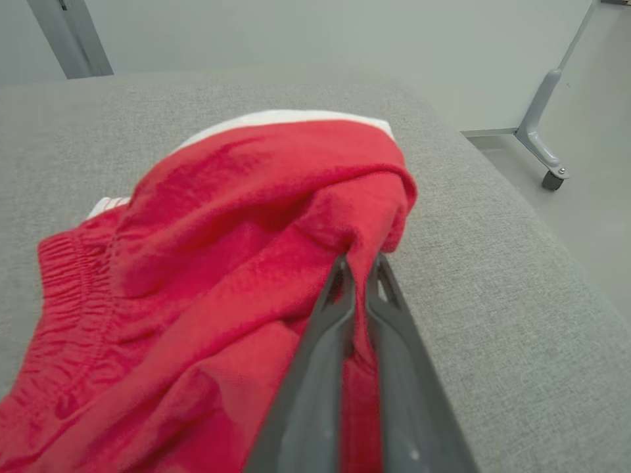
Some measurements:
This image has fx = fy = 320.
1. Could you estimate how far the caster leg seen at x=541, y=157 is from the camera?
0.898 m
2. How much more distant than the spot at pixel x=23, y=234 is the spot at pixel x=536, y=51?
0.537 m
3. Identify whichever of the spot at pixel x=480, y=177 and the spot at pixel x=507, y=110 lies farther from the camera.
the spot at pixel x=507, y=110
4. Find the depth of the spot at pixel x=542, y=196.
0.914 m
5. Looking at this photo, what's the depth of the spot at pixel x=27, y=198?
0.203 m
